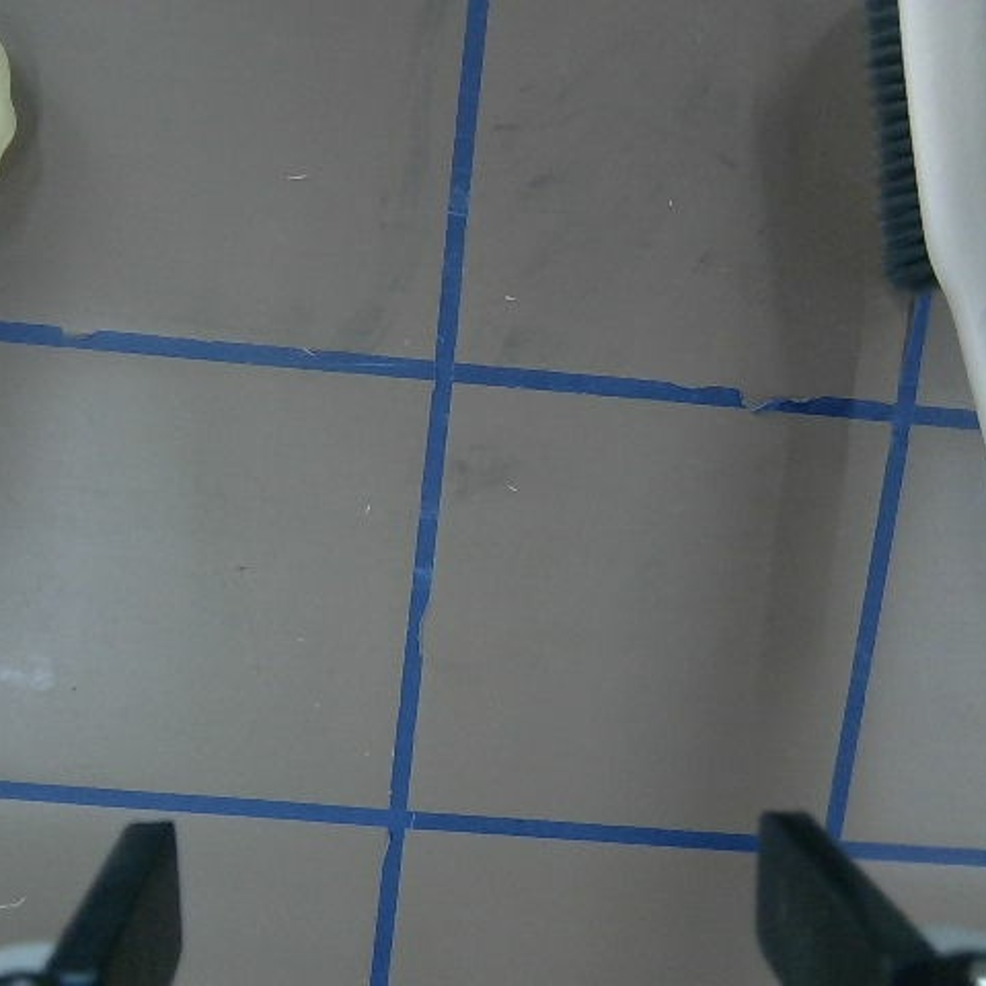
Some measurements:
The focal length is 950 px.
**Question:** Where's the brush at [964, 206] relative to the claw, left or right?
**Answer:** Right

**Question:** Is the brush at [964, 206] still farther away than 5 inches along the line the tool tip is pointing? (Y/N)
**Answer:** Y

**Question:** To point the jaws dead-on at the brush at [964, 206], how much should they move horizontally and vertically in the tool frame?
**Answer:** Right by 9.4 inches, up by 6.2 inches

